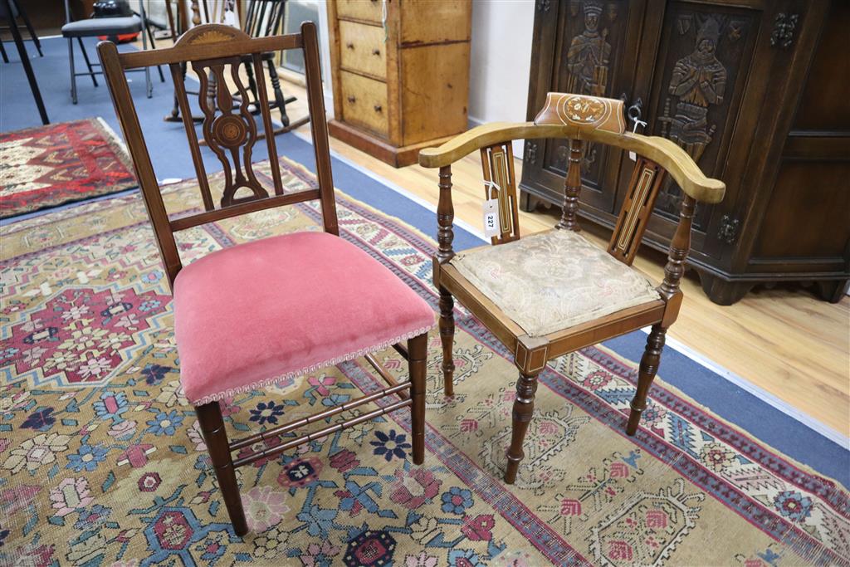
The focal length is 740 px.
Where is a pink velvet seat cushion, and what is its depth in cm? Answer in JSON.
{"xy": [284, 311], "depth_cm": 118.9}
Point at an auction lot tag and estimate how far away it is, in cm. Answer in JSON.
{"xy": [491, 212], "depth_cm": 141.0}
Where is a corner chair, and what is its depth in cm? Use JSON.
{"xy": [559, 259], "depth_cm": 135.5}
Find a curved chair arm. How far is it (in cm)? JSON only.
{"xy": [617, 140], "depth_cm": 136.2}
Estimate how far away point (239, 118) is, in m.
1.354
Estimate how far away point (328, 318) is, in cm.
118.8
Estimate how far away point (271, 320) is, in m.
1.172
